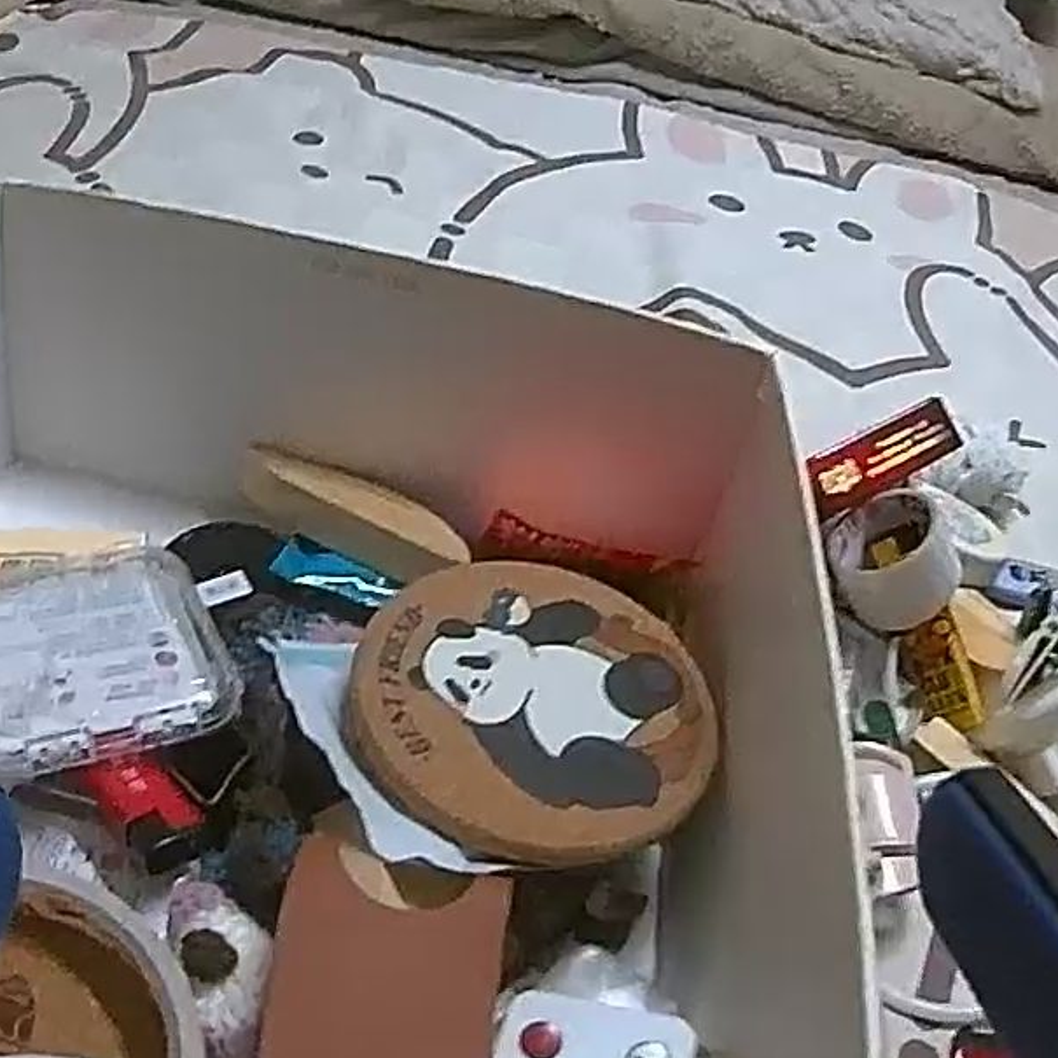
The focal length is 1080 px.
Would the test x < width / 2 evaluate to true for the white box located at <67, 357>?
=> yes
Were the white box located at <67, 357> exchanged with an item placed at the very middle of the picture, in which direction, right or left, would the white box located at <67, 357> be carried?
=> right
